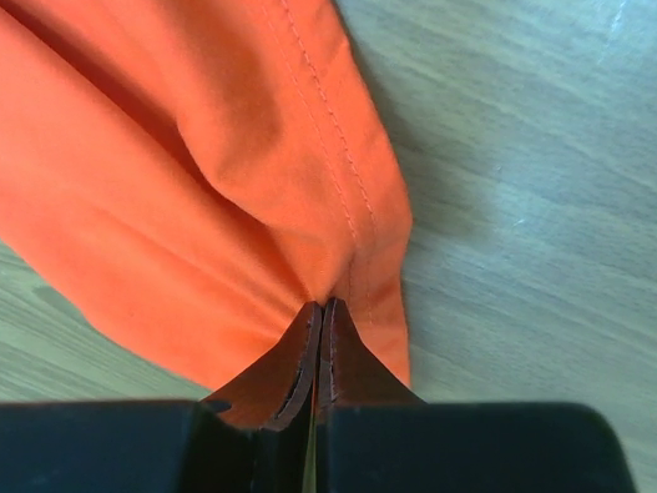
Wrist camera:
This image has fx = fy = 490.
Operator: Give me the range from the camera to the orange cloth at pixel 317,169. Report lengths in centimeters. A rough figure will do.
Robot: 15 cm
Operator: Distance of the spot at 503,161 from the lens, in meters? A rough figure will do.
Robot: 0.14 m
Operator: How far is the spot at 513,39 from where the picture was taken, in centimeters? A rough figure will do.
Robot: 13 cm
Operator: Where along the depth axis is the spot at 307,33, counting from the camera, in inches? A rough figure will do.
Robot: 5 in
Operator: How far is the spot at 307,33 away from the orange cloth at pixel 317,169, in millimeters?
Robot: 38 mm
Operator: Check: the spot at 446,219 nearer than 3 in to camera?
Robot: nope
